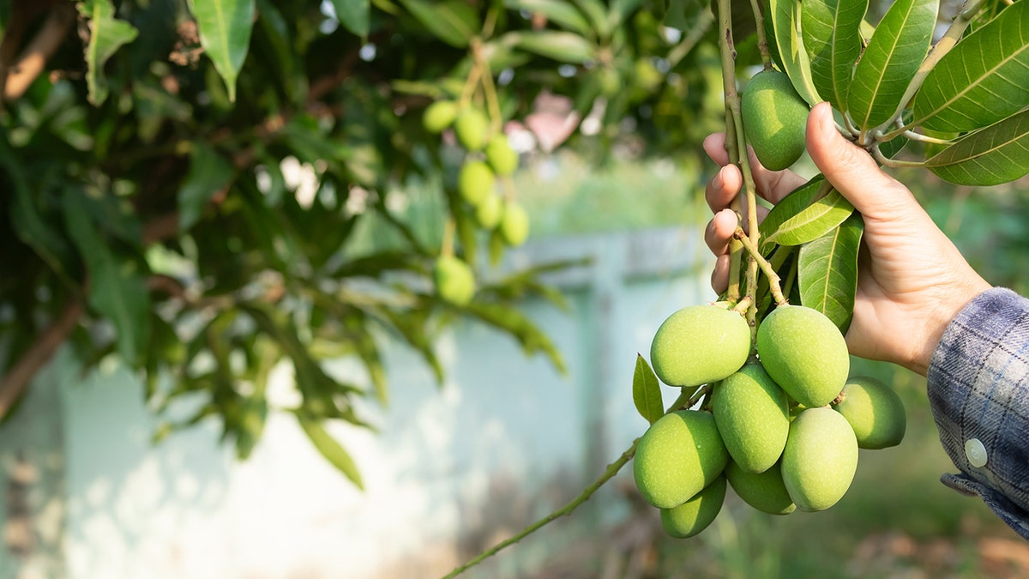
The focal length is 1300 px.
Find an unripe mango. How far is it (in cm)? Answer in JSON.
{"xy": [751, 418], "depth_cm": 65.1}
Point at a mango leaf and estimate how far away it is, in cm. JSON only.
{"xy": [111, 281], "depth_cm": 116.9}
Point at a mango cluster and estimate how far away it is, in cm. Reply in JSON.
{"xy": [758, 416], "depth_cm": 65.2}
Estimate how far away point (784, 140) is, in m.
0.690
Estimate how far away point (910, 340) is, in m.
0.835
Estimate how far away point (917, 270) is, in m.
0.798
